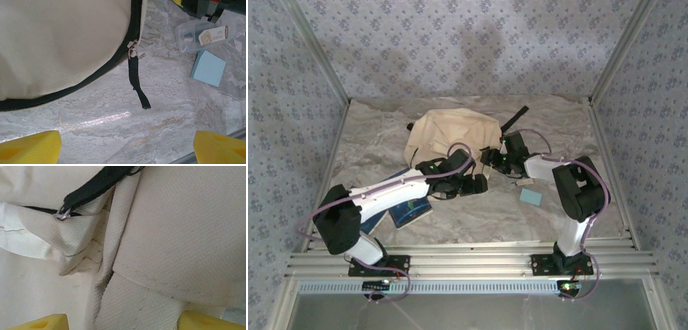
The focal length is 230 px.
1. Where's the student bag near (206, 215) relative to the claw, left or right?
A: right B: left
A
2. How far is the student bag near (206, 215) from the tool's pointing line, up or down, in the wrist camera image?
A: 0.046m down B: 0.046m up
B
